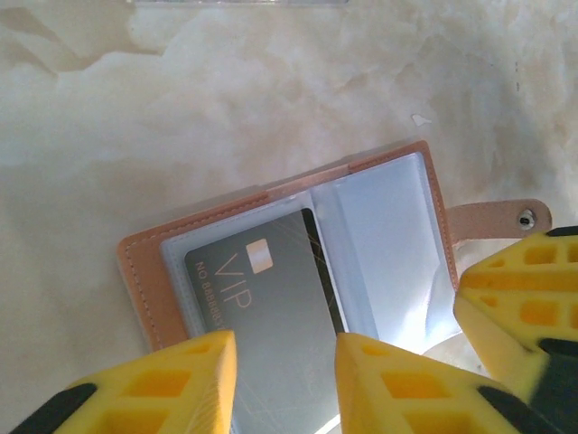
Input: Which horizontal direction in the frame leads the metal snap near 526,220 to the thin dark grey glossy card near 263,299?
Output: Left.
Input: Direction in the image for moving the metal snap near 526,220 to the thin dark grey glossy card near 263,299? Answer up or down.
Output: Down.
